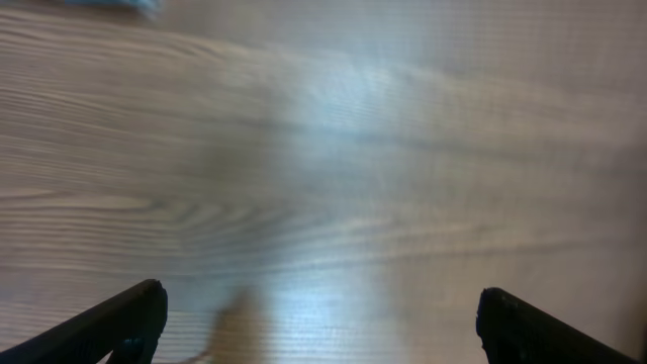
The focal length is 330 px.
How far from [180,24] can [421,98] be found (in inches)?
9.76

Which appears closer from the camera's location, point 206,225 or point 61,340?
point 61,340

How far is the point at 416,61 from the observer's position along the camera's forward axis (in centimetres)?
33.8

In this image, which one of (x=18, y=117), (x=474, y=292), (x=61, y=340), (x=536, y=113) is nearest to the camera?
(x=61, y=340)

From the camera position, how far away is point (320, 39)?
32.4 cm

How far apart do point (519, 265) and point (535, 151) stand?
13.7 centimetres

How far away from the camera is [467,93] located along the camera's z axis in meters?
0.350

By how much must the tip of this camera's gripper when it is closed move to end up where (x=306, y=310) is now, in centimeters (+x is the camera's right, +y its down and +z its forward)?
(-1.9, 11.1, 27.5)

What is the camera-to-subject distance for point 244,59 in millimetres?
319

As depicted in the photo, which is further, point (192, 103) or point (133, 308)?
point (192, 103)

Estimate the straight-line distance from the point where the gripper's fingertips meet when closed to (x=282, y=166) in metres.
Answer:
0.254

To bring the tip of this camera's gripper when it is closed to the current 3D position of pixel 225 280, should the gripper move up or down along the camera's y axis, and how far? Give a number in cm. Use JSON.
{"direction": "down", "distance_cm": 7.2}

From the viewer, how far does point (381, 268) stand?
372 millimetres

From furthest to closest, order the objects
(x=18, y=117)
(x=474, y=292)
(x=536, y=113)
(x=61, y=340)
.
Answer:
(x=474, y=292) > (x=536, y=113) > (x=18, y=117) > (x=61, y=340)

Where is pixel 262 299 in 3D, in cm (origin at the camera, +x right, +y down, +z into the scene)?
(-6.9, 12.9, 36.1)

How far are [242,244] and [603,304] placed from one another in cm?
45.7

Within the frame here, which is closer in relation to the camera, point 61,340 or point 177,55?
point 61,340

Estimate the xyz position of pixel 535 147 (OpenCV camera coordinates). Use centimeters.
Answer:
(23.8, -4.0, 36.9)

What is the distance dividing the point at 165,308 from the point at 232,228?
0.837ft

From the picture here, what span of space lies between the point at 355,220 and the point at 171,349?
0.247 metres

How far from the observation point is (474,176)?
1.203 ft

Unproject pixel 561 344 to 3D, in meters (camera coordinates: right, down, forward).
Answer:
(0.046, 0.032, 0.063)

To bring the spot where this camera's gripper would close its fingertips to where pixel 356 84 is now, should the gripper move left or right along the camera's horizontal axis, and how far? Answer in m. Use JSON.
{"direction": "right", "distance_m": 0.033}

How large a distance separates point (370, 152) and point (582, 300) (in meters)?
0.338

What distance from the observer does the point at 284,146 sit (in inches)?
13.26

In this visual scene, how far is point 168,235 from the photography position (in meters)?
0.338

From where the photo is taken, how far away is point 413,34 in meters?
0.334
